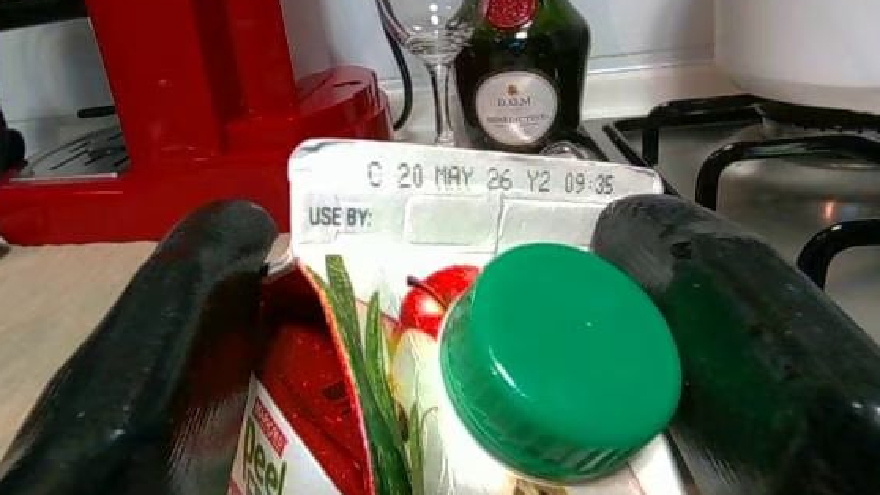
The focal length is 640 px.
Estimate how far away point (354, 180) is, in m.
0.096
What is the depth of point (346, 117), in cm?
39.3
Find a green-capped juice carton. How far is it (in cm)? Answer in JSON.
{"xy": [491, 349], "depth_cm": 6.9}
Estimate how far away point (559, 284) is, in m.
0.077
